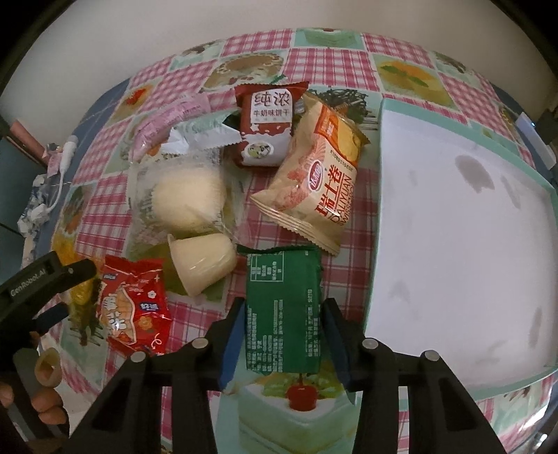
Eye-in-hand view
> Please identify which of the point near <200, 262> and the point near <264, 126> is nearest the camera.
point near <200, 262>
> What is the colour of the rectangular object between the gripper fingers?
The rectangular object is dark green.
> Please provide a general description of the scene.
Several wrapped snack packets and a pale, rounded food item lie on a patterned surface with checks and fruit designs. A dark green rectangular object is positioned between the black gripper fingers. A large, pale, shallow tray stands on the right side.
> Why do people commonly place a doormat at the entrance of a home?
A doormat allows people to wipe dirt and moisture from their shoes before entering.
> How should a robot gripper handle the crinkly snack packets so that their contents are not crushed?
Grip gently by the sealed edge.
